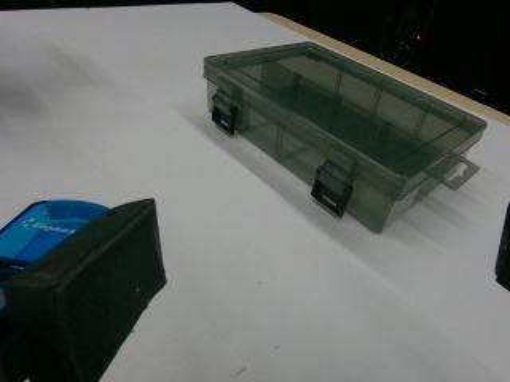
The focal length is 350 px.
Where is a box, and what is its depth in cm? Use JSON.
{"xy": [373, 140], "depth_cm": 27.2}
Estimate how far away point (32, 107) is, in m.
0.279
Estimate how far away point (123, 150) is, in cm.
25.4
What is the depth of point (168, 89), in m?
0.336
